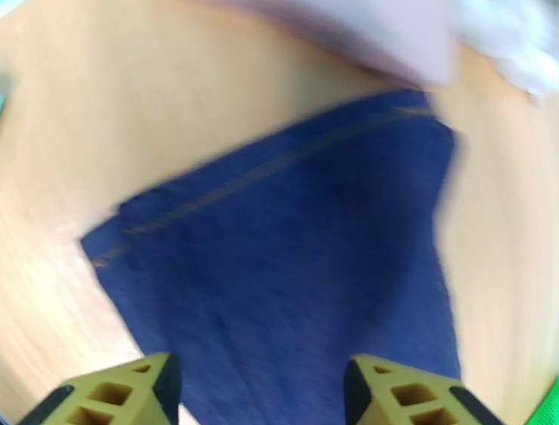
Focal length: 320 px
the trousers seen at x=299, y=270 camera depth - 14.2 cm
pixel x=478, y=315 distance from lens - 19.4 cm
camera depth of pixel x=45, y=224 - 11.0 cm
the trousers seen at x=299, y=270–pixel x=323, y=366 distance - 5.8 cm
camera-to-pixel x=356, y=53 distance - 13.2 cm
camera range to pixel x=323, y=366 - 15.2 cm
estimated depth of pixel x=239, y=101 - 13.0 cm
